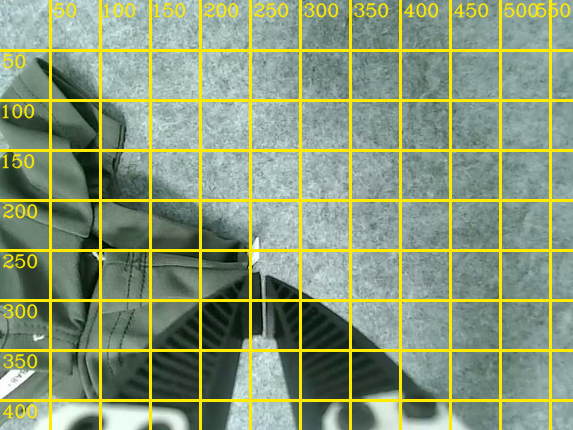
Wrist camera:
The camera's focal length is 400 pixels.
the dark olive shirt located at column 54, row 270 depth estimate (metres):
0.21
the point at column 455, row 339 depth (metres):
0.24
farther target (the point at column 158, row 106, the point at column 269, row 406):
point at column 269, row 406
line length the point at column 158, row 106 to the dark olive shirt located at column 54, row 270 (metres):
0.10
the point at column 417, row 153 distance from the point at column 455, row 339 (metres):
0.11
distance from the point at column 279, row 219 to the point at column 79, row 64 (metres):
0.14
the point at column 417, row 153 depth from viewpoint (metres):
0.22
